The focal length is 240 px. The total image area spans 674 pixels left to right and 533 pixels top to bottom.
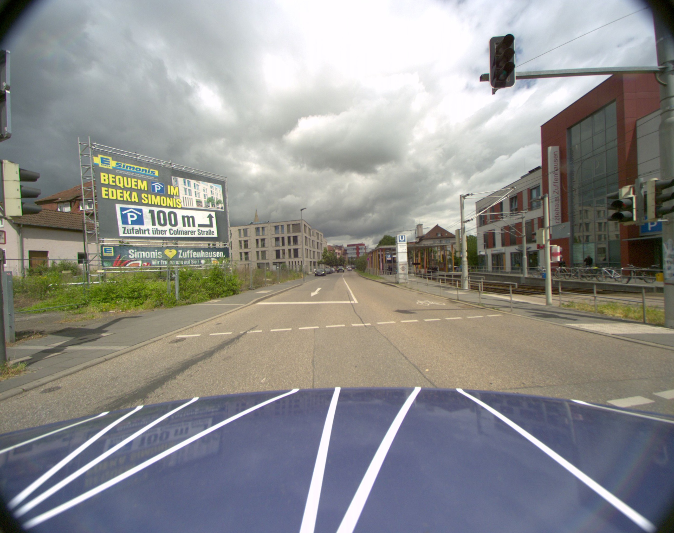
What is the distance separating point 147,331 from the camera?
6534 millimetres

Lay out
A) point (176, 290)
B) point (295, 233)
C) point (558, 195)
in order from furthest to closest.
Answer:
1. point (295, 233)
2. point (558, 195)
3. point (176, 290)

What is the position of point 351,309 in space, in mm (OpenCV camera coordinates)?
(562, 1687, 9910)

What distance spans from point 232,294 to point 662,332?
15.4 m

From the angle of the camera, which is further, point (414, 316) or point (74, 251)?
point (74, 251)

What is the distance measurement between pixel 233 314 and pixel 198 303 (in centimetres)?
310

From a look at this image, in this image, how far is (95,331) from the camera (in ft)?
21.4

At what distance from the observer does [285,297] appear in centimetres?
1332

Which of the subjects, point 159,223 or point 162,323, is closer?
point 162,323

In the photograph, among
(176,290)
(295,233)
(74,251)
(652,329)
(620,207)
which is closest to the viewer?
(620,207)

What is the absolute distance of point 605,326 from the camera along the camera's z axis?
642 centimetres

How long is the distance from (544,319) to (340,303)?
7.19m

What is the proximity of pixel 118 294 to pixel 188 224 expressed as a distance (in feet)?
17.8

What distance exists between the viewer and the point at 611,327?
6336mm

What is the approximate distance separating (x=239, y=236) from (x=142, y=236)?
59194mm

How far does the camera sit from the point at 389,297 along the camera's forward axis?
13.4m

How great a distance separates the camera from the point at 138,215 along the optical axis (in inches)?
473

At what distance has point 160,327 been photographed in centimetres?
697

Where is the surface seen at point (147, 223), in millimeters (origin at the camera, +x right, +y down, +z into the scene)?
(-9898, -2382, 12258)

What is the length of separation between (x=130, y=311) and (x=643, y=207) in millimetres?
15449

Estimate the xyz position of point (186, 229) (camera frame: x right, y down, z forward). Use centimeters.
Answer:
(-873, -225, 1358)

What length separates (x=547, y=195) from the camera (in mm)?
25910

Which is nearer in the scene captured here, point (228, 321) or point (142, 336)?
point (142, 336)
